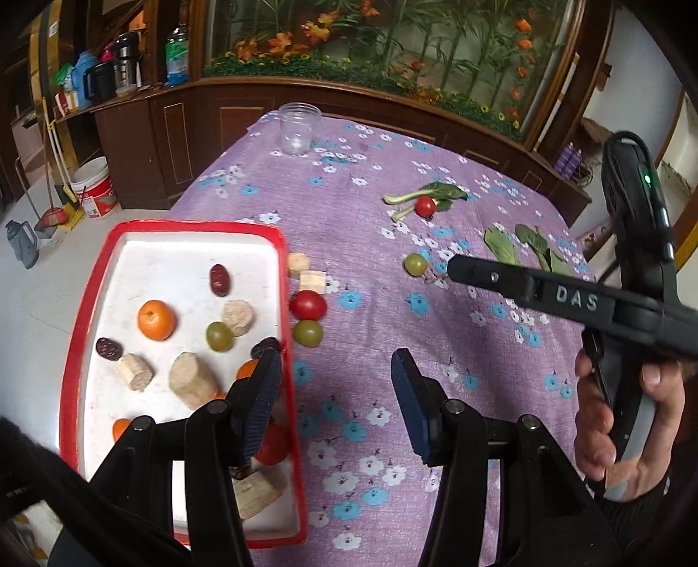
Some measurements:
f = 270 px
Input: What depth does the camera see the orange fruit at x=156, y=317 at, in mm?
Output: Close to 191 mm.
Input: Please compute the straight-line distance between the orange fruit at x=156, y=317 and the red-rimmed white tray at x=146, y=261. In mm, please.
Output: Close to 96 mm.
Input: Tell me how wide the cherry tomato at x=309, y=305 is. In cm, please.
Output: Somewhere near 3.5 cm.
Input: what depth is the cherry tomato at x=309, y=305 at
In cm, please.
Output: Roughly 24.5 cm from the viewpoint.
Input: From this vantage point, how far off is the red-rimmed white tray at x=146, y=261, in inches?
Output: Close to 9.7 in.
